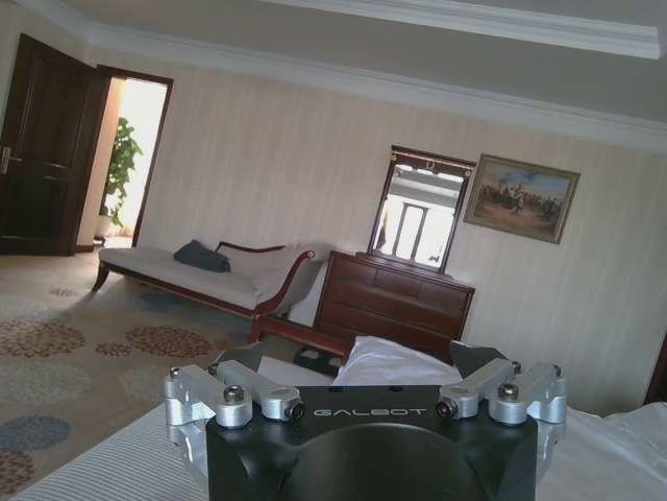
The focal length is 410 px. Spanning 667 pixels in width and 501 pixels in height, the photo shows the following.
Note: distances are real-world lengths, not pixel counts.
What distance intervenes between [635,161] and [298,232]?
2.84 metres

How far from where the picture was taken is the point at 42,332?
2428 millimetres

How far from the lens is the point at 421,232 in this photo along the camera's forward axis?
11.790 ft

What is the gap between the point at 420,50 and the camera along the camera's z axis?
2.98 meters

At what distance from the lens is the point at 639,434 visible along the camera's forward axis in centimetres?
150.8

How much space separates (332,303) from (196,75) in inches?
103.20

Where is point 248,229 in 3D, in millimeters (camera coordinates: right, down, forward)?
(-840, -263, 3936)

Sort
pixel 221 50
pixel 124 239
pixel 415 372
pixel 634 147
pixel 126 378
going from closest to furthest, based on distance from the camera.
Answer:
1. pixel 415 372
2. pixel 126 378
3. pixel 634 147
4. pixel 221 50
5. pixel 124 239

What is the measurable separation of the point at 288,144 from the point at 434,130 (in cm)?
132.8

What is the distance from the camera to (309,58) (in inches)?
143.54

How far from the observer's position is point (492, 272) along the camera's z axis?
11.478 ft

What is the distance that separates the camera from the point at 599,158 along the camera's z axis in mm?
3309

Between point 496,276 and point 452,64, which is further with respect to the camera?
point 496,276

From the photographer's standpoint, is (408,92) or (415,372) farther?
(408,92)

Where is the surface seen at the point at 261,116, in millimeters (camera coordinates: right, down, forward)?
(-715, -1328, 3890)

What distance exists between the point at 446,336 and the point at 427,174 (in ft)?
4.54

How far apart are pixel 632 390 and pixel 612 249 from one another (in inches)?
44.77

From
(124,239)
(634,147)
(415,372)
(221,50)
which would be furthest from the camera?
(124,239)

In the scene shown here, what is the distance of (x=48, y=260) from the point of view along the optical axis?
3.94 m

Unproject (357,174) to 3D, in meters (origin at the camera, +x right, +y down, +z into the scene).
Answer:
(0.193, -0.738, 3.722)

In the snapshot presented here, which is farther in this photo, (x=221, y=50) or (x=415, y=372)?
(x=221, y=50)

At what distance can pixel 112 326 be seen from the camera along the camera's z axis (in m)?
2.81

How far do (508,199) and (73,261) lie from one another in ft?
13.89
